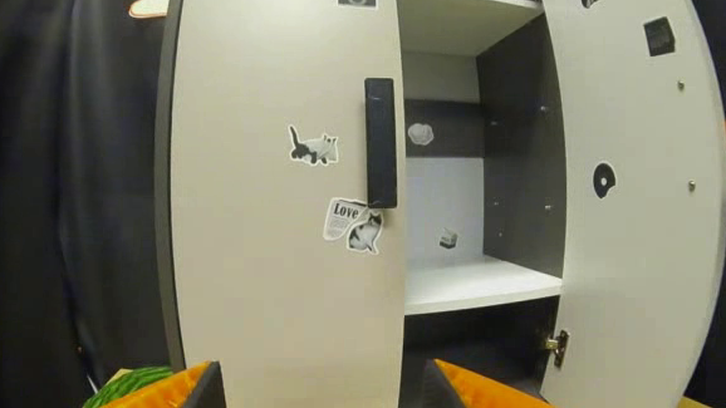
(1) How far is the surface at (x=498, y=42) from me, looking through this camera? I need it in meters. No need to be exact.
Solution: 0.65 m.
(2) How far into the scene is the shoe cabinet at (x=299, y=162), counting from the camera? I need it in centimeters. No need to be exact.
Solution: 41 cm.
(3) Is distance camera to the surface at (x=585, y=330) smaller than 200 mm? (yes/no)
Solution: No.
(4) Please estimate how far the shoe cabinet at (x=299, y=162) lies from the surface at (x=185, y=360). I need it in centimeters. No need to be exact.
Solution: 29 cm.
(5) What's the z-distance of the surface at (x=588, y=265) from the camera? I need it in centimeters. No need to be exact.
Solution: 45 cm.
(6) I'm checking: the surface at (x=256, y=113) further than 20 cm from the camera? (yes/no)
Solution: Yes.
